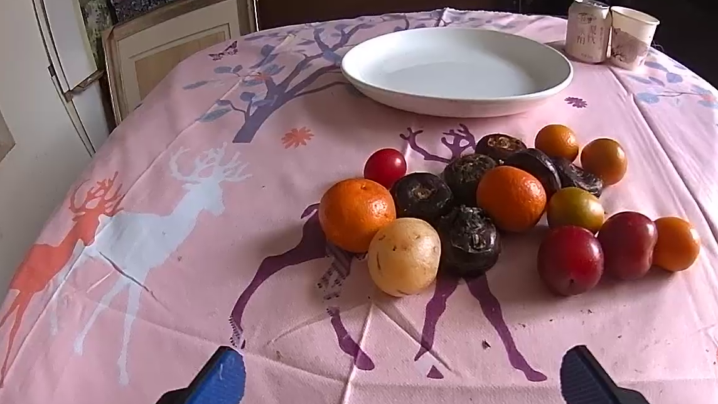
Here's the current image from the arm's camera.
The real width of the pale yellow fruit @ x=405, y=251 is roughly 3.8cm.
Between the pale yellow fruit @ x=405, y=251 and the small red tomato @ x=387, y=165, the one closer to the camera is the pale yellow fruit.
